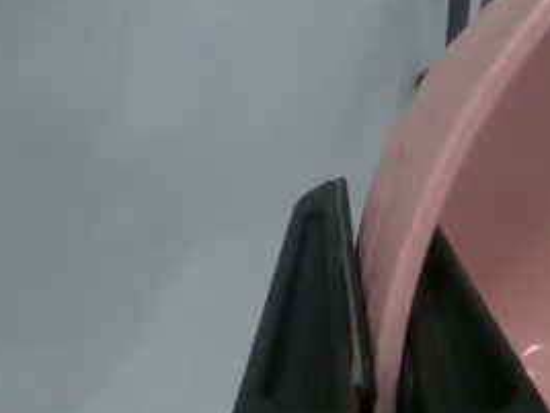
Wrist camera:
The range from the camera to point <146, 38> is 24 cm.
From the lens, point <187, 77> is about 27 cm away.
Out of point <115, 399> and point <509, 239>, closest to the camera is point <509, 239>.
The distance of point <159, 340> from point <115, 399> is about 4 cm.
